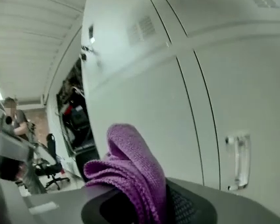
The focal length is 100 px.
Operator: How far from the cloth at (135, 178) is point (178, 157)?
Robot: Looks like 13.0 centimetres.
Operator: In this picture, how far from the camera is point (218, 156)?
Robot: The camera is 12.5 centimetres from point (218, 156).
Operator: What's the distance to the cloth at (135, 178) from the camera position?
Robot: Close to 6.7 centimetres.
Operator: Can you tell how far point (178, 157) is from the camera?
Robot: Point (178, 157) sits about 16.6 centimetres away.
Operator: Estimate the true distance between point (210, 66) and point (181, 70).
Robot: 4.8 centimetres or so.
